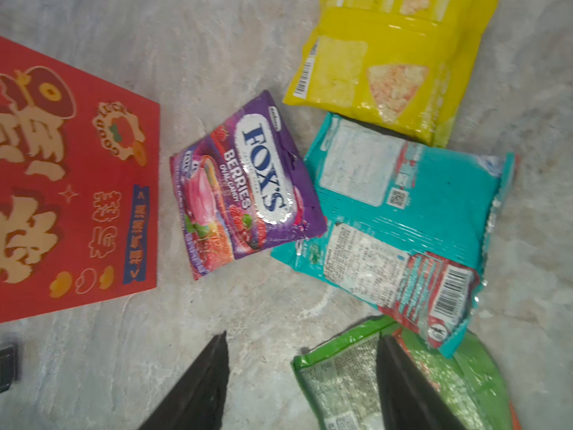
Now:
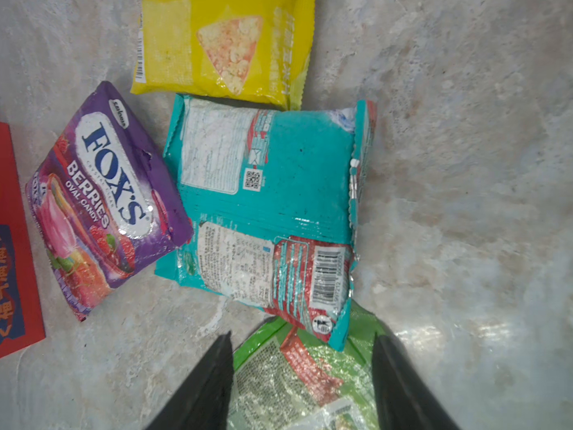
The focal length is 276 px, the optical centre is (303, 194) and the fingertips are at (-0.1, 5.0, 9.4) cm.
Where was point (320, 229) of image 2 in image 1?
[456, 251]
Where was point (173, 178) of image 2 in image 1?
[311, 180]
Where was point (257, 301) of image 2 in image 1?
[376, 299]
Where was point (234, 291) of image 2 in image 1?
[355, 286]
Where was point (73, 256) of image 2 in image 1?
[210, 225]
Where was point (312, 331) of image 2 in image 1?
[425, 336]
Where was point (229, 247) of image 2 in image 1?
[362, 249]
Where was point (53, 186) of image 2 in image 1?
[207, 166]
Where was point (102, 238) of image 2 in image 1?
[238, 216]
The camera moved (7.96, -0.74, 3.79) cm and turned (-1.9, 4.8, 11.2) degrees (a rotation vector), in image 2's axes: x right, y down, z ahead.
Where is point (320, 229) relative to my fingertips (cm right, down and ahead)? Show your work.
In image 1: (456, 251)
Lens distortion: small
Corrected for the turn = (456, 251) rotated by (1.9, -4.8, -11.2) degrees = (433, 212)
Shift in x = 433 - 320 = 113 px
Pixels from centre = 433 - 303 = 130 px
Depth = (focal length * move right - pixels from centre * move ahead) / shift = (276 * 7.96 - 130 * 3.79) / 113 = (2196.96 - 492.7) / 113 = 1704.26 / 113 = 15.1 cm
Right of the camera = (x - centre x) * depth / focal length = (320 - 303) * 15.1 / 276 = 0.9 cm
Down from the camera = (y - centre y) * depth / focal length = (229 - 194) * 15.1 / 276 = 1.9 cm
From the fingertips = (right, down, depth) - fingertips = (0.9, 1.9, 15.1) - (-0.1, 5.0, 9.4) = (1.0, -3.1, 5.7) cm
Would the fingertips close on that exact spot? no
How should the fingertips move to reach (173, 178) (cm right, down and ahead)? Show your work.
In image 1: (311, 180)
Lens distortion: small
Corrected for the turn = (311, 180) rotated by (1.9, -4.8, -11.2) degrees = (284, 172)
Shift in x = 284 - 173 = 111 px
Pixels from centre = 284 - 303 = -19 px
Depth = (focal length * move right - pixels from centre * move ahead) / shift = (276 * 7.96 - (-19) * 3.79) / 111 = (2196.96 - (-72.01)) / 111 = 2268.97 / 111 = 20.4 cm
Right of the camera = (x - centre x) * depth / focal length = (173 - 303) * 20.4 / 276 = -9.6 cm
Down from the camera = (y - centre y) * depth / focal length = (178 - 194) * 20.4 / 276 = -1.2 cm
From the fingertips = (right, down, depth) - fingertips = (-9.6, -1.2, 20.4) - (-0.1, 5.0, 9.4) = (-9.5, -6.2, 11.0) cm
Would the fingertips close on that exact spot? no
